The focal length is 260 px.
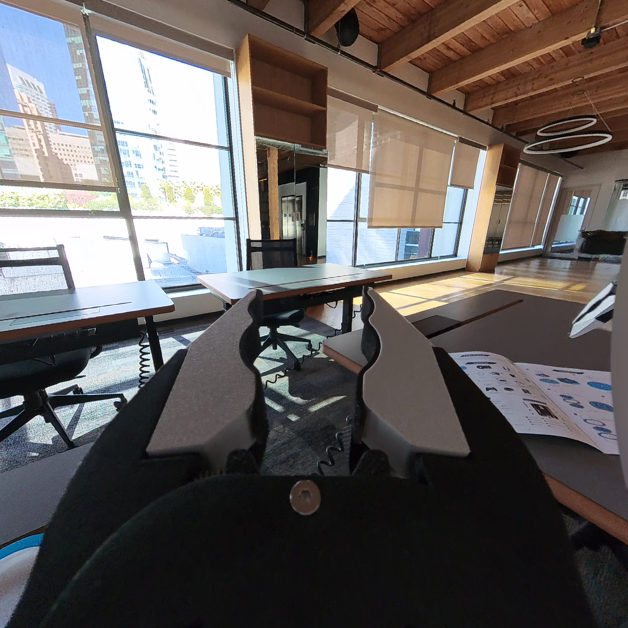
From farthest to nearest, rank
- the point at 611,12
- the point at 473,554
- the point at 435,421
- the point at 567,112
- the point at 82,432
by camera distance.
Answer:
the point at 567,112, the point at 611,12, the point at 82,432, the point at 435,421, the point at 473,554

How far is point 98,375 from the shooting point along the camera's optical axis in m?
2.04

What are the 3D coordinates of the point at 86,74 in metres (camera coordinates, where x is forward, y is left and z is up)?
(2.363, 2.040, 2.151)

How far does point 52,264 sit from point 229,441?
2.09m

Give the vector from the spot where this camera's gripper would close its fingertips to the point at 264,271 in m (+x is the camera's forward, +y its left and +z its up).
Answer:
(1.887, 0.386, 0.314)

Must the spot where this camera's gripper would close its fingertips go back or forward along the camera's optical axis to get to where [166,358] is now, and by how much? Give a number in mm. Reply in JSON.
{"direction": "forward", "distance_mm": 2157}

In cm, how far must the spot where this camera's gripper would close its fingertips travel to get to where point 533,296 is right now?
157.6

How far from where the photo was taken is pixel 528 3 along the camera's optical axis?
9.639 ft

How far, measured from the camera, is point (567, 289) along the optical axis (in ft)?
15.32

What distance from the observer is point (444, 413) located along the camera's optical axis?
0.07m

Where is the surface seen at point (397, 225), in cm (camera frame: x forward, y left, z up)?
(494.2, -156.7, 166.6)

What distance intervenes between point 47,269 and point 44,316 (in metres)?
0.69

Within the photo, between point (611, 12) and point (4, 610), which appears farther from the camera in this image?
point (611, 12)

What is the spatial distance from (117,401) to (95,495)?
205.4cm

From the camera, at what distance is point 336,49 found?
2837 mm

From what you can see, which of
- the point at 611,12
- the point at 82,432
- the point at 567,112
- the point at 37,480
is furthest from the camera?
the point at 567,112

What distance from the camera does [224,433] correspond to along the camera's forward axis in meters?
0.07

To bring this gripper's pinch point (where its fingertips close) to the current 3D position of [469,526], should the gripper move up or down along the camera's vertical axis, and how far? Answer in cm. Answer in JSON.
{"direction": "down", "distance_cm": 5.2}

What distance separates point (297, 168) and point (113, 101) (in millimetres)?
1834

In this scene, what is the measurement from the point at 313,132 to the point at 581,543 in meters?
4.04

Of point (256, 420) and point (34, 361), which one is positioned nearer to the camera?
point (256, 420)

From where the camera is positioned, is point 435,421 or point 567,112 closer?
point 435,421

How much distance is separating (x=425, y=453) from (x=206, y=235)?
12.147 ft

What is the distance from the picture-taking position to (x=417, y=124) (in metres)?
4.52

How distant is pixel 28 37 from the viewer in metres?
2.13

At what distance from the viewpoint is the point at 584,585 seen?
33.72 inches

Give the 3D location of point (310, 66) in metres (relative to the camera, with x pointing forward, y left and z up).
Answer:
(2.951, 0.042, 2.767)
